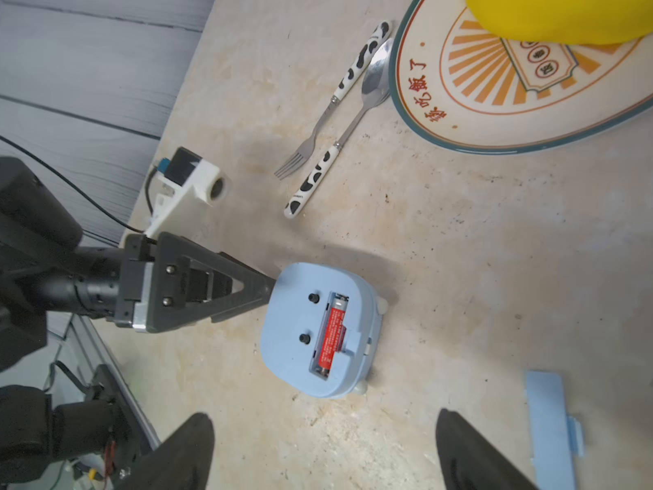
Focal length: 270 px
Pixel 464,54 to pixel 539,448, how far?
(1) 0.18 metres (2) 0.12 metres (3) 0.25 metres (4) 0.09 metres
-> (3)
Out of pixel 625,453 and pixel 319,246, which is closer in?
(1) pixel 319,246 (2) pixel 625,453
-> (2)
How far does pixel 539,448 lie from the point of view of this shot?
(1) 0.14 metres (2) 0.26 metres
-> (1)
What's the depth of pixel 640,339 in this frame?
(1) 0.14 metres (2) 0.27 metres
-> (1)
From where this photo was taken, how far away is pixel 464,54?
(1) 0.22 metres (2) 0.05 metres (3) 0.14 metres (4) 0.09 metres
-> (1)
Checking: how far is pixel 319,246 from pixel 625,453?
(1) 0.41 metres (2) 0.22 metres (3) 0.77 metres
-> (2)
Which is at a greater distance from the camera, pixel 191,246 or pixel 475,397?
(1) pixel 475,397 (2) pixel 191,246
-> (2)
